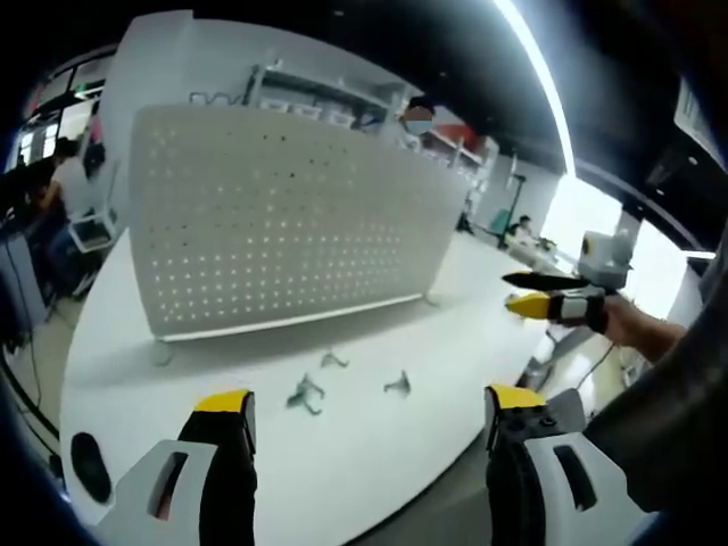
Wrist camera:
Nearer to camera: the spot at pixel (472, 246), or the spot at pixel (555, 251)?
The spot at pixel (472, 246).
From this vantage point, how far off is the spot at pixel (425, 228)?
0.56 m.
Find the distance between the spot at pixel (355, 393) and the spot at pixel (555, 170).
5.49 m.
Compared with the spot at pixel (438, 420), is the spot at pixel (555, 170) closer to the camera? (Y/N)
N.
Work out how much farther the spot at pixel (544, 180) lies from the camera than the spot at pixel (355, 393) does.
3.31 m.
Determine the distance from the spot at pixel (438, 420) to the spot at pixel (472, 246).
1.51 m.
